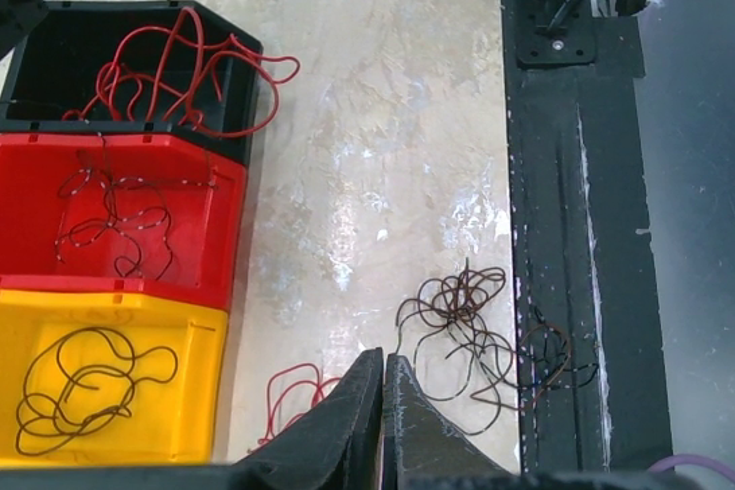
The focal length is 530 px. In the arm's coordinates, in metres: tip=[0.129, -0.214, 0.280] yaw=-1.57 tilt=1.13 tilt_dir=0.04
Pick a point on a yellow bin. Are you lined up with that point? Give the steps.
Yellow bin: pixel (88, 378)
Going straight down, the gripper lands at: (425, 406)
Gap right in the image ≈ -0.269 m
Gap up in the image ≈ 0.020 m
Image right, in the arm's axes = (cos(yaw), sin(yaw)) = (cos(-1.57), sin(-1.57)) = (0.001, -1.000)
Image up, in the arm's axes = (-sin(yaw), cos(yaw)) = (1.000, 0.001)
Move = gap right * image right + gap up * image up = -0.269 * (0.001, -1.000) + 0.020 * (1.000, 0.001) = (0.020, 0.269) m
Target = tip + move = (0.129, -0.214) + (0.020, 0.269) = (0.149, 0.055) m
Length of the move = sqrt(0.020^2 + 0.269^2) = 0.270 m
Lined up (within 0.02 m)? 0.270 >= 0.02, so no
